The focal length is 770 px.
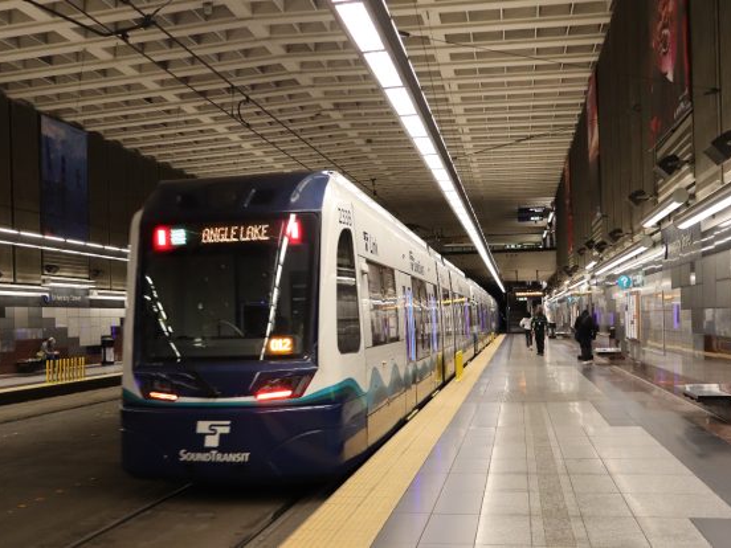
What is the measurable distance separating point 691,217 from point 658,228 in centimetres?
389

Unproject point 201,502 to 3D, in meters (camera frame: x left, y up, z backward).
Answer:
(1.45, -2.03, -6.73)

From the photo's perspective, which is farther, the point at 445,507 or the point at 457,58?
the point at 457,58

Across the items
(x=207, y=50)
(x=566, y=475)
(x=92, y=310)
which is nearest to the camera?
(x=566, y=475)

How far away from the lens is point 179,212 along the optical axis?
22.8 ft

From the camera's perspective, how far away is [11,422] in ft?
44.3

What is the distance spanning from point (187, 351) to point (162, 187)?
5.54ft

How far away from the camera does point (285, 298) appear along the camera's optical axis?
6.55 m

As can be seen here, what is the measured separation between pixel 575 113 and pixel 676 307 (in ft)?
44.3

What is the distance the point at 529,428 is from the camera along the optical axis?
9.53 meters

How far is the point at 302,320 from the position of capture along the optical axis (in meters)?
6.49

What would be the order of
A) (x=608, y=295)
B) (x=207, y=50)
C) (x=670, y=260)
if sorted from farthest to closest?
(x=608, y=295) → (x=207, y=50) → (x=670, y=260)

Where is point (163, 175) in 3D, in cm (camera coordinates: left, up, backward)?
(784, 383, -2941)

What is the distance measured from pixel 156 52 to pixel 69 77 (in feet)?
13.2

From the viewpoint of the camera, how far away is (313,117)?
22624mm

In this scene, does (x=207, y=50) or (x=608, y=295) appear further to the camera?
(x=608, y=295)

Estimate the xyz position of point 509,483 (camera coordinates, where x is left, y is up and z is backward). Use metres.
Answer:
(-1.18, -1.73, -6.38)

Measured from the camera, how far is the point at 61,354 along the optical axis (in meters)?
24.9

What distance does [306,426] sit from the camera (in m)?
6.30

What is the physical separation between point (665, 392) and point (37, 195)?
17.7 meters

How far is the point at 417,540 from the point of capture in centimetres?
476

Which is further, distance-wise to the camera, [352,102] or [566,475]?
[352,102]

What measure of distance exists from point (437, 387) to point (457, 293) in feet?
19.7
